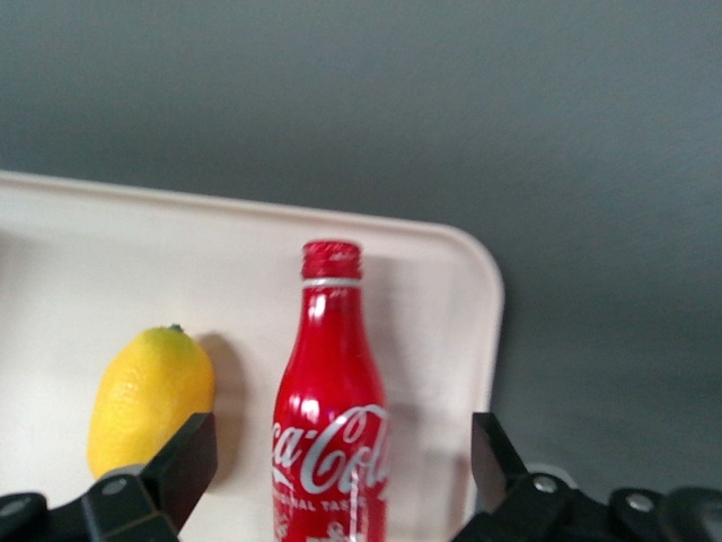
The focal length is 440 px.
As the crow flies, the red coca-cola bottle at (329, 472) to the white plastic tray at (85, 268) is 0.202 meters.
